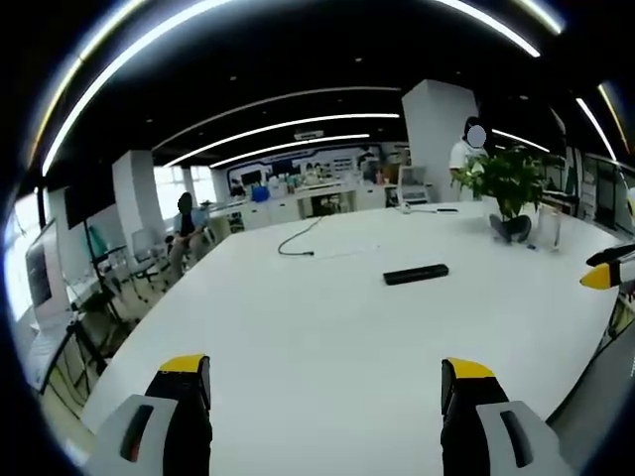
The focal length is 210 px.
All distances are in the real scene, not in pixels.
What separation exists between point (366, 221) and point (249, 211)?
1.987m

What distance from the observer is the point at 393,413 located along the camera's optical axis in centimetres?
17.5

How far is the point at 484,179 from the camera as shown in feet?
1.838

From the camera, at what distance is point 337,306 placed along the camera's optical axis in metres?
0.384

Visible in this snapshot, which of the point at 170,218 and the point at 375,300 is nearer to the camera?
the point at 375,300

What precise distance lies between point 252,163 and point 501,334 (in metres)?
5.557

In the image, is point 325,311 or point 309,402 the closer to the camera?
point 309,402

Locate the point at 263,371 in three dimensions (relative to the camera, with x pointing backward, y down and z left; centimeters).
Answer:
(-25.7, 16.6, 9.3)

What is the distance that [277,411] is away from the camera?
0.195 m

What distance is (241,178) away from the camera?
448.5 centimetres

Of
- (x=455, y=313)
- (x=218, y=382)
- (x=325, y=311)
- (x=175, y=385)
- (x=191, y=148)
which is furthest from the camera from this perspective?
(x=191, y=148)

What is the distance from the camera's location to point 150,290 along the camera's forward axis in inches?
78.11

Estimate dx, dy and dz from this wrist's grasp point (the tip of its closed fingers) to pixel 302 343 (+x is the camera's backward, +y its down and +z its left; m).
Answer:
(-0.182, 0.088, 0.039)

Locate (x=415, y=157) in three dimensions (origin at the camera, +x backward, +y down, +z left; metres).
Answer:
(-3.040, -1.641, -1.455)

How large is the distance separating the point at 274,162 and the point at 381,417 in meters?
5.254

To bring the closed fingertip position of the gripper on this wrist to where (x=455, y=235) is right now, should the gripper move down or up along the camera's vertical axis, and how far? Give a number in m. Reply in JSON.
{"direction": "up", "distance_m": 0.117}

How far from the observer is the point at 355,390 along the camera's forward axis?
216 millimetres

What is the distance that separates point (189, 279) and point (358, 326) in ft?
1.985

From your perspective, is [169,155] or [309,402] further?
[169,155]

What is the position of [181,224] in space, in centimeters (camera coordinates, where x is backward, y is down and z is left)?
(-203.9, -36.2, 175.7)

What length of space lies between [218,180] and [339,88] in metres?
3.581

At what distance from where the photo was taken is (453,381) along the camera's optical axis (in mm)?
69

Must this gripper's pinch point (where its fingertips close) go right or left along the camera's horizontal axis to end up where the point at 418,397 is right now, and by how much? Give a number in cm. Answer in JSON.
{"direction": "right", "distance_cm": 10.6}

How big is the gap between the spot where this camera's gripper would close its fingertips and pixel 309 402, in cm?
15.2

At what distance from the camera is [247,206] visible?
2.464m

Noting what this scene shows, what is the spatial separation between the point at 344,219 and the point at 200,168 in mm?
5020

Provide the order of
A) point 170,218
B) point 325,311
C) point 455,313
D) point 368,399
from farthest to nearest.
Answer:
point 170,218 → point 325,311 → point 455,313 → point 368,399
